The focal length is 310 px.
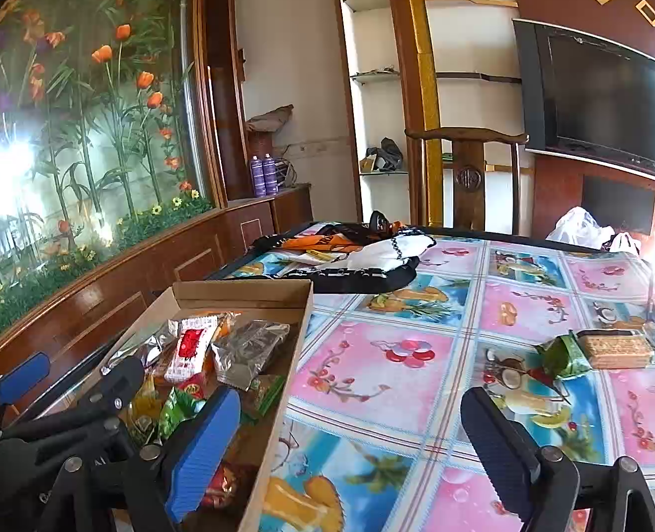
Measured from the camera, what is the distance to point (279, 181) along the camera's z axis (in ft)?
5.381

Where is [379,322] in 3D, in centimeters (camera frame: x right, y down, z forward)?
(5.9, 6.2, 33.4)

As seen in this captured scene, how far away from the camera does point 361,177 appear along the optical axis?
1.483 m

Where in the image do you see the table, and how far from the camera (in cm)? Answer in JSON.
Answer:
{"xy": [404, 359], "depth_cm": 26.8}

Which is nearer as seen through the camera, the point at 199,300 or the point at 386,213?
the point at 199,300

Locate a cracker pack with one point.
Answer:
[615,349]

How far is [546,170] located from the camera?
1194 millimetres

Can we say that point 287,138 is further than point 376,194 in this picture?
Yes

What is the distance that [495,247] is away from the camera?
19.92 inches

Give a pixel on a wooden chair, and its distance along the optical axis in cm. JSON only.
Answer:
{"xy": [469, 175], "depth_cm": 100.5}

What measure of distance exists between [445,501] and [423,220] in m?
1.067

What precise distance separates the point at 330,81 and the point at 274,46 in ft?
1.639

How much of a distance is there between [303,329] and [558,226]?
141.7 centimetres

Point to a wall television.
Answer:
(618, 106)

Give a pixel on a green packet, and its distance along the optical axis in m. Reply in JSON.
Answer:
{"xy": [566, 356], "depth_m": 0.193}

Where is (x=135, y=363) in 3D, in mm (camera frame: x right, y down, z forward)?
(-108, 50, 139)

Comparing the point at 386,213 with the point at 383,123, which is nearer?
the point at 383,123

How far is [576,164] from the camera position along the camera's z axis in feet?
3.611

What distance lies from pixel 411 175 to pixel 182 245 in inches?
43.87

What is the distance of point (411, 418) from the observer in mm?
204

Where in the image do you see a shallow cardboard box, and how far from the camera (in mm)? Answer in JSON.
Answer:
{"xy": [248, 295], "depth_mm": 381}

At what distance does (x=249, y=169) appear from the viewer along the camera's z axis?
1567mm

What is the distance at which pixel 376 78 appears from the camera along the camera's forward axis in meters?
1.356
